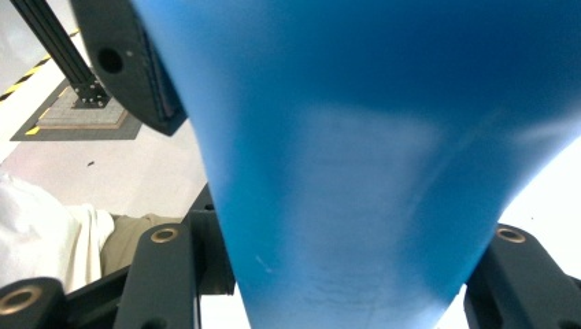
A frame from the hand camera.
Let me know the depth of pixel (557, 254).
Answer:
I'd say 10.0 inches.
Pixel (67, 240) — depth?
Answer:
Approximately 13.6 inches.
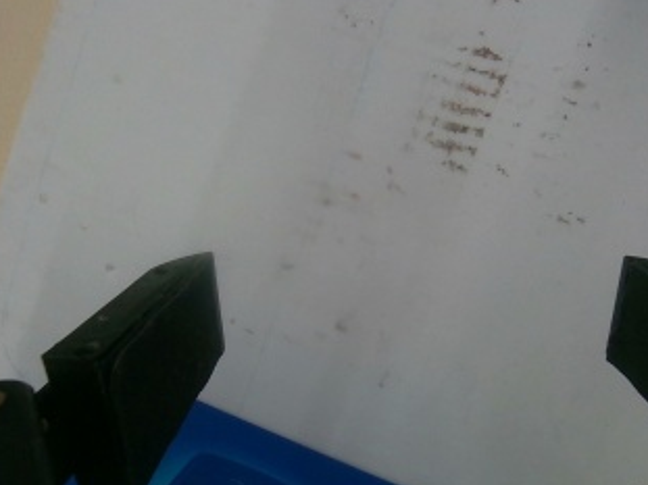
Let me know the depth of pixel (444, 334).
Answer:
I'd say 10.4 inches.
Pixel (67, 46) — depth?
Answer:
Approximately 12.0 inches.
